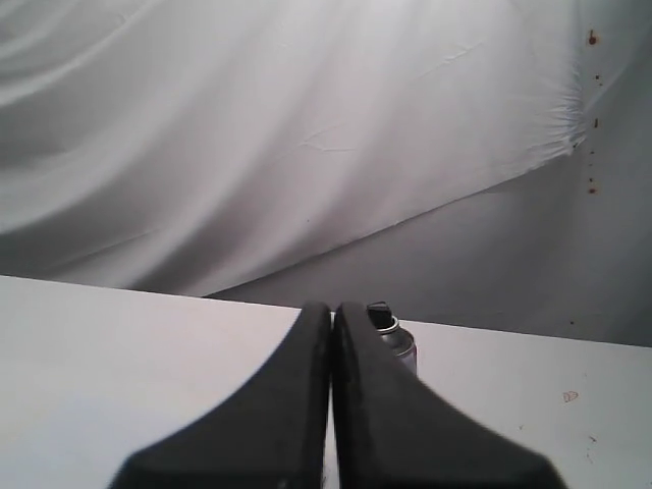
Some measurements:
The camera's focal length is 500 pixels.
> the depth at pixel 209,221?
112 cm.
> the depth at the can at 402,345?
41 cm.
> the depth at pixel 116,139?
115 cm.
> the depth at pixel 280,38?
96 cm.
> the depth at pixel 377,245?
103 cm.
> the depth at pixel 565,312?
95 cm.
